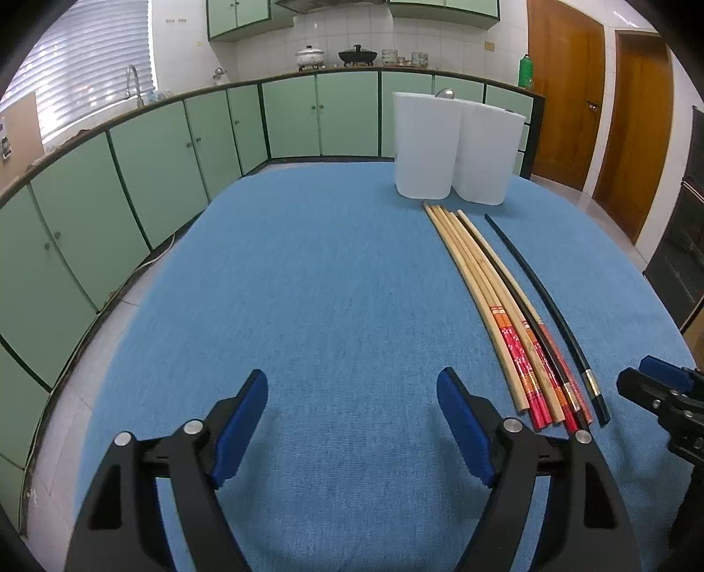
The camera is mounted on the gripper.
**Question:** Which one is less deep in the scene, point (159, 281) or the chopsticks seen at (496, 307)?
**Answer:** The chopsticks seen at (496, 307) is nearer.

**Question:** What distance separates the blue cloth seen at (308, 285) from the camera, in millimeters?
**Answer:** The blue cloth seen at (308, 285) sits about 191 millimeters away.

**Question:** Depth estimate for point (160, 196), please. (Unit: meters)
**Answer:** 1.009 meters, roughly.

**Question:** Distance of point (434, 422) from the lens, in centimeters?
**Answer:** It's 12.1 centimeters away.

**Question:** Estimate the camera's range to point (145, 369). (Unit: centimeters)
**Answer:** 14.0 centimeters.

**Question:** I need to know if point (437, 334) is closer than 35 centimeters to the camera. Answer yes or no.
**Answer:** yes

